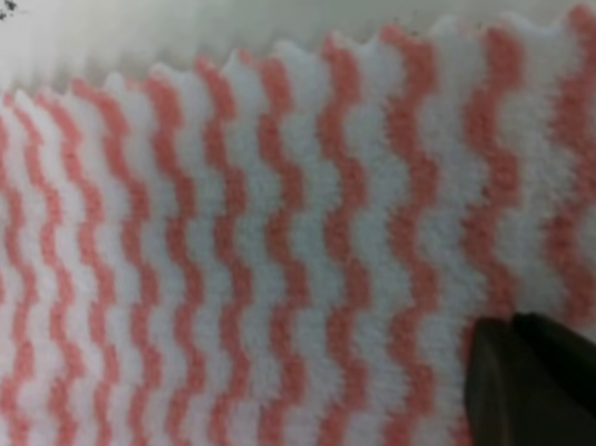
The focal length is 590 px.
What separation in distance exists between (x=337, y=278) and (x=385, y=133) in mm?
34

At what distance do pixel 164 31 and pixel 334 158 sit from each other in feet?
0.176

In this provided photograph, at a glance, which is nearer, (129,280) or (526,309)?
(526,309)

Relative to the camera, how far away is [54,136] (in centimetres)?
15.9

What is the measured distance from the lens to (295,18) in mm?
133

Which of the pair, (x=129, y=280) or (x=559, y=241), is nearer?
(x=559, y=241)

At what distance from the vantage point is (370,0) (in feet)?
0.415

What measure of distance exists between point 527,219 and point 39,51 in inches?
5.08

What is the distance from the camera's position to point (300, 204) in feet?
0.441

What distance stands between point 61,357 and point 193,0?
10.6 cm

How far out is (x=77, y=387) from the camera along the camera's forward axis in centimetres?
17.0

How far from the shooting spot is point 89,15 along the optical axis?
0.152m

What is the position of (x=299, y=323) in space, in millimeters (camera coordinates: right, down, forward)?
(0, 24, 138)

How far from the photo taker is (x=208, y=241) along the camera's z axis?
145 millimetres

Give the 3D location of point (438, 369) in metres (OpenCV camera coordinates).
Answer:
(0.030, 0.031, 0.127)

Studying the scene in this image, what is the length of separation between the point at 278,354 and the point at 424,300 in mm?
38

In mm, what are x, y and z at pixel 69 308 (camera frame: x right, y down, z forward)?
(-64, 24, 166)

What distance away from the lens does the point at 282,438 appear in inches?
5.66

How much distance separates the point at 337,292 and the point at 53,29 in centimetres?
10.1

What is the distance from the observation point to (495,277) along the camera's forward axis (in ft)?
0.395

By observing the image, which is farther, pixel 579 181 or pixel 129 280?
pixel 129 280
